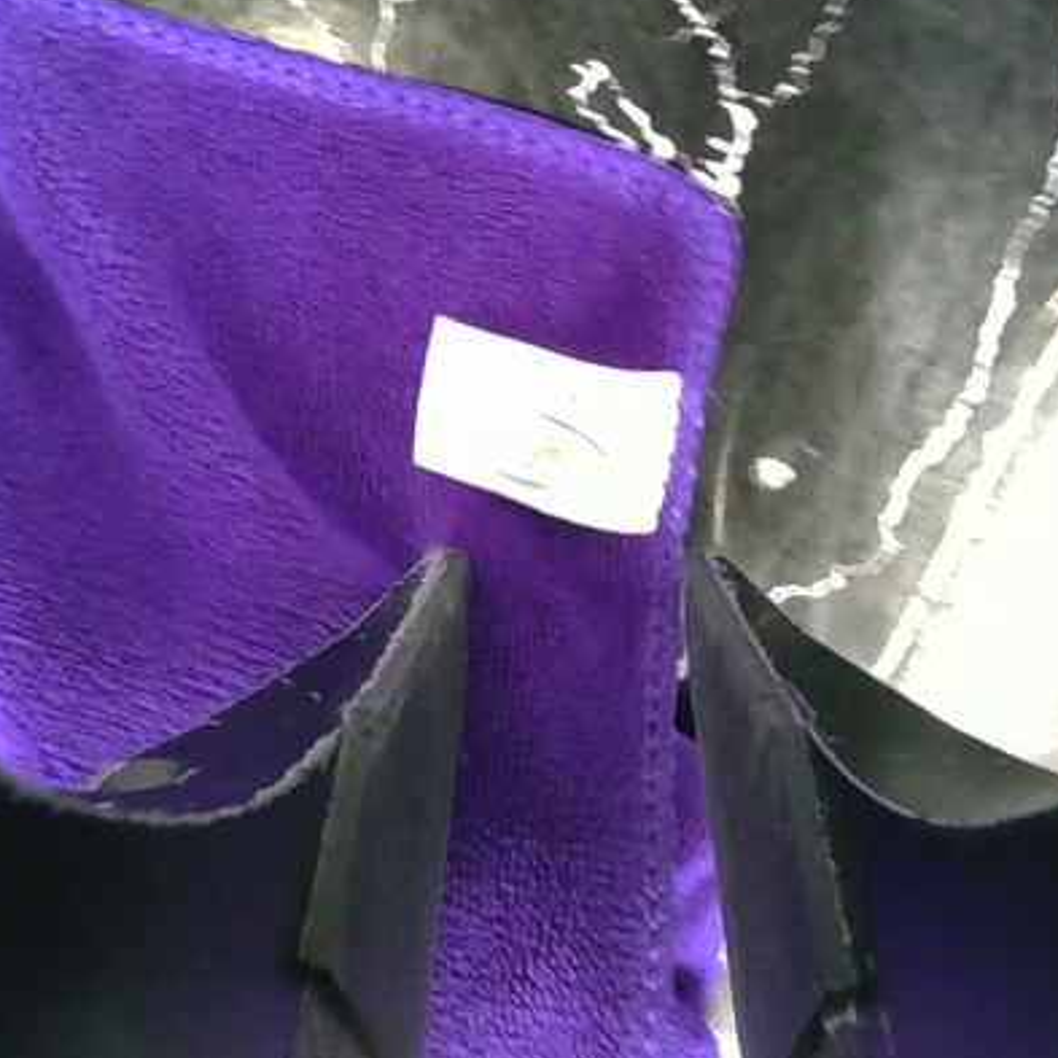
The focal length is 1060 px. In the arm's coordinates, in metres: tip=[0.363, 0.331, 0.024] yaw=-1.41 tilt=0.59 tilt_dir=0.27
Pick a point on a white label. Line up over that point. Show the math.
White label: at (545, 424)
Where the gripper would land: (574, 579)
Gap right in the picture ≈ -0.004 m
Gap up in the picture ≈ 0.022 m
Picture right, in the arm's axes = (cos(yaw), sin(yaw)) = (cos(-1.41), sin(-1.41)) = (0.160, -0.987)
Picture up, in the arm's axes = (-sin(yaw), cos(yaw)) = (0.987, 0.160)
Move = gap right × picture right + gap up × picture up = -0.004 × (0.160, -0.987) + 0.022 × (0.987, 0.160) = (0.021, 0.007) m
New position = tip + move = (0.363, 0.331) + (0.021, 0.007) = (0.384, 0.338) m
Distance to move = √(0.021² + 0.007²) = 0.022 m
Lined up before moving (within 0.02 m)? 0.022 ≥ 0.02, so no
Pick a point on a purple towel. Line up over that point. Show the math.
Purple towel: at (119, 324)
Where the gripper would land: (574, 579)
Gap right in the picture ≈ -0.062 m
Gap up in the picture ≈ 0.036 m
Picture right, in the arm's axes = (cos(yaw), sin(yaw)) = (cos(-1.41), sin(-1.41)) = (0.160, -0.987)
Picture up, in the arm's axes = (-sin(yaw), cos(yaw)) = (0.987, 0.160)
Move = gap right × picture right + gap up × picture up = -0.062 × (0.160, -0.987) + 0.036 × (0.987, 0.160) = (0.026, 0.067) m
New position = tip + move = (0.363, 0.331) + (0.026, 0.067) = (0.389, 0.398) m
Distance to move = √(0.026² + 0.067²) = 0.072 m
Lined up before moving (within 0.02 m)? 0.072 ≥ 0.02, so no
